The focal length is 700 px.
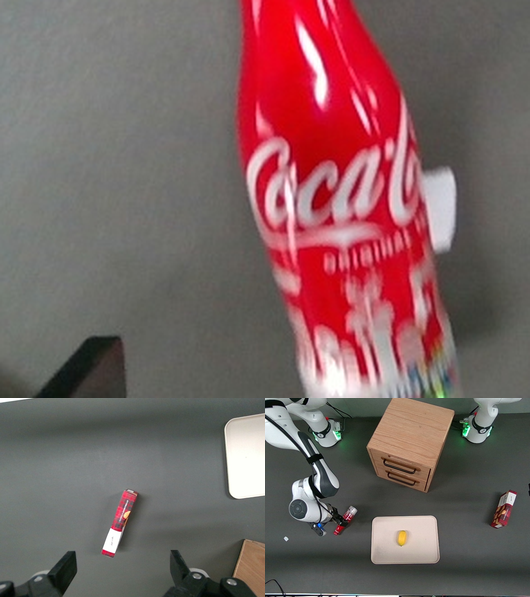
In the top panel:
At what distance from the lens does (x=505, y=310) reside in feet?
0.80

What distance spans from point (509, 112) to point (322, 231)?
7.9 cm

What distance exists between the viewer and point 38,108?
0.767 feet

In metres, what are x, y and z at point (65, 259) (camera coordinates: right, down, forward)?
(-0.067, 0.020, 0.254)

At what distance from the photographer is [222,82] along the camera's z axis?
0.727 ft

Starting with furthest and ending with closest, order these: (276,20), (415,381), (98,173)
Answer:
(98,173) > (415,381) > (276,20)

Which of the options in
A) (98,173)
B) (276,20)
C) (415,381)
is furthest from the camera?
(98,173)

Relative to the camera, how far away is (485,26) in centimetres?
20.5

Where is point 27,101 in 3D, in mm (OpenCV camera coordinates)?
(-75, -32, 233)

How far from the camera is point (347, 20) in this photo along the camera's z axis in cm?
17.5

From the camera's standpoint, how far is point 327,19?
0.17 meters

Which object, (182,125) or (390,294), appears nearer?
(390,294)

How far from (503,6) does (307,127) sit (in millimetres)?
80

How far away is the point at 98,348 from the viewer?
0.471 feet

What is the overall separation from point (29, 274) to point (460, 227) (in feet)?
0.49

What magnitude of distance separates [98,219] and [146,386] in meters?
0.07

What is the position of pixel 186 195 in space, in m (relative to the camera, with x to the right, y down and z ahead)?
(-0.025, -0.002, 0.239)

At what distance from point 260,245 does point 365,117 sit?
84 millimetres

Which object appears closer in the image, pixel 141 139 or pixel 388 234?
pixel 388 234

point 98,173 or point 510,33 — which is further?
point 98,173

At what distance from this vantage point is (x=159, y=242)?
24.7 centimetres

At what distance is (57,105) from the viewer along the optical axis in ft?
0.76

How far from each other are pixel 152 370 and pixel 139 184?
0.07 m
